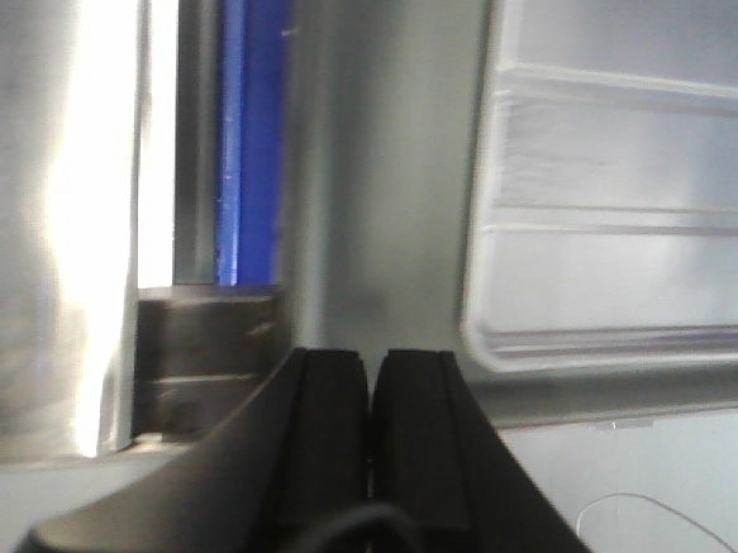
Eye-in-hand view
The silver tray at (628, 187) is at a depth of 19 cm.
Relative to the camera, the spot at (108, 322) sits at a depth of 15 cm.
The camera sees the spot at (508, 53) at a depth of 18 cm.
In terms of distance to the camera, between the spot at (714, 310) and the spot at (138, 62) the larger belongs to the spot at (714, 310).
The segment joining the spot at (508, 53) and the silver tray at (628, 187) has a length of 6 cm.
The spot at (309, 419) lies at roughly 9 cm from the camera.
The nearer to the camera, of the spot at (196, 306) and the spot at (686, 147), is the spot at (196, 306).
